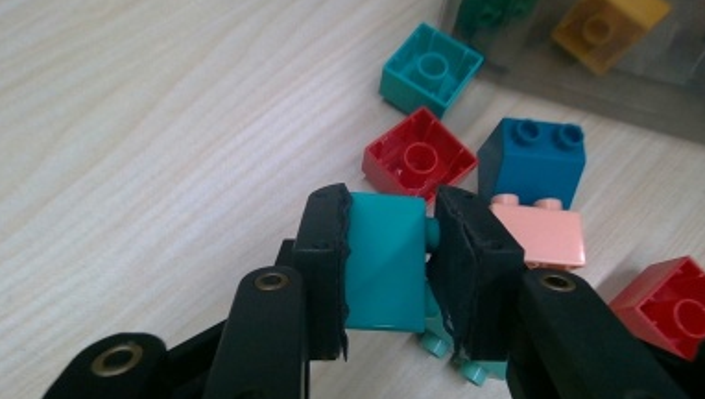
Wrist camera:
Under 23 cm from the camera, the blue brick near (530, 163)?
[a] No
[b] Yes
b
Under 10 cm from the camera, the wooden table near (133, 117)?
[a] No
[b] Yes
a
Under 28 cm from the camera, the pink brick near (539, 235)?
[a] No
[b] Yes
b
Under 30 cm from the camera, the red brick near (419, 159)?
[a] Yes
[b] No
a
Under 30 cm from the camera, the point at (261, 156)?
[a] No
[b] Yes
b
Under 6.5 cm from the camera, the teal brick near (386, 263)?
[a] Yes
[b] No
b
